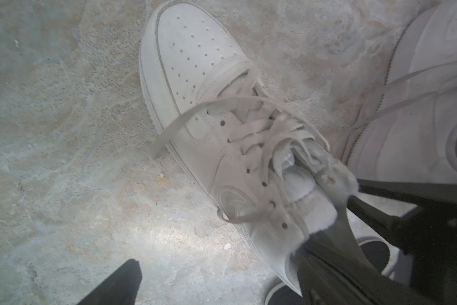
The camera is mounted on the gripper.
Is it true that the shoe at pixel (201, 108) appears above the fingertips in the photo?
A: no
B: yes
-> B
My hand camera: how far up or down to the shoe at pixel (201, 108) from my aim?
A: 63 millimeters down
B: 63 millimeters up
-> B
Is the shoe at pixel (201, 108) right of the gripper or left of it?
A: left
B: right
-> A
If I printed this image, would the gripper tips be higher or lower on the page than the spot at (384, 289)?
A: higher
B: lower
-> A
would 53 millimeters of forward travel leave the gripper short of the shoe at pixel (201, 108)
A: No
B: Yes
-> B
